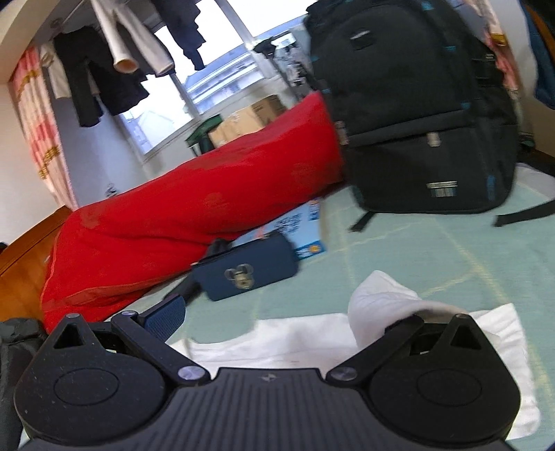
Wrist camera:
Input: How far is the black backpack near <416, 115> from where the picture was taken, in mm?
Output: 298 millimeters
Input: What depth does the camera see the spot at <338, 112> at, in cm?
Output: 40.4 centimeters
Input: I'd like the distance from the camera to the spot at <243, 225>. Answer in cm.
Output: 59.0 centimeters
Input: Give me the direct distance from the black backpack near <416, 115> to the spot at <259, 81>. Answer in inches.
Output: 82.9 inches
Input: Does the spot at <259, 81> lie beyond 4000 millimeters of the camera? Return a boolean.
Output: false
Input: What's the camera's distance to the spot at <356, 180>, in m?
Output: 0.449 meters
